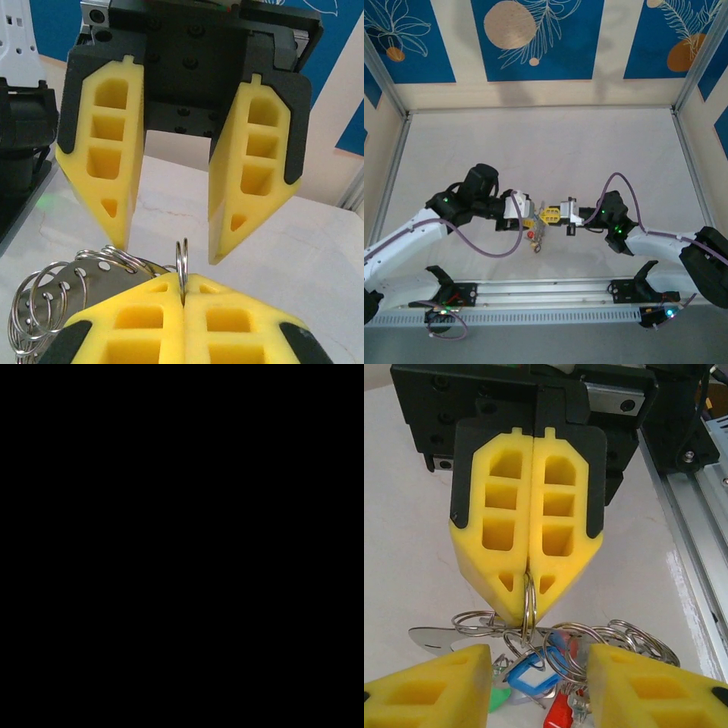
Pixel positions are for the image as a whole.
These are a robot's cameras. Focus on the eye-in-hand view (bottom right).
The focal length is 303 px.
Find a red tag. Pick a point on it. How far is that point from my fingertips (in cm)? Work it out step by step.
Where the fingertips would meet: at (539, 659), depth ≈ 9.4 cm
Red tag: at (558, 713), depth ≈ 24.2 cm
Ahead = object depth - fingertip depth = 24.2 - 9.4 = 14.8 cm
Right of the fingertips ≈ 1.8 cm
Down from the fingertips ≈ 9.9 cm
Straight-line distance = √(ahead² + right² + down²) = √(14.8² + 1.8² + 9.9²) = 17.9 cm
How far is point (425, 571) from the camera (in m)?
0.354
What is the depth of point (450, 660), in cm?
8.0
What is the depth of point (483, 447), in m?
0.099
